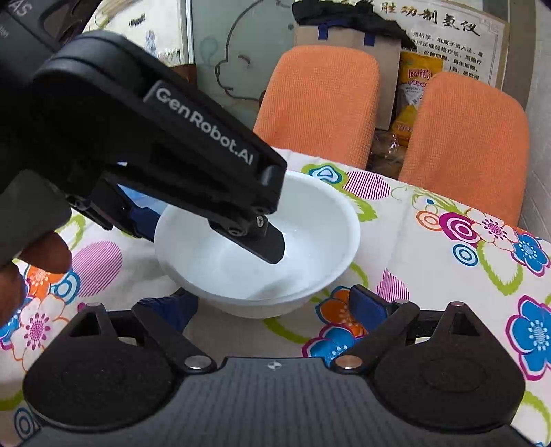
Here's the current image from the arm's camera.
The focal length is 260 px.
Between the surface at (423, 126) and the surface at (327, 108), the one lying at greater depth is the surface at (327, 108).
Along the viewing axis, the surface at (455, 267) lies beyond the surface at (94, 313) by 0.159 m.
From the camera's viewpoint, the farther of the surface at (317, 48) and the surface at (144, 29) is the surface at (144, 29).
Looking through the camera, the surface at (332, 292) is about 0.210 m away.
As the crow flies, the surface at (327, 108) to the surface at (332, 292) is 0.611 m.
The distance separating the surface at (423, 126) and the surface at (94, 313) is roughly 0.753 m.
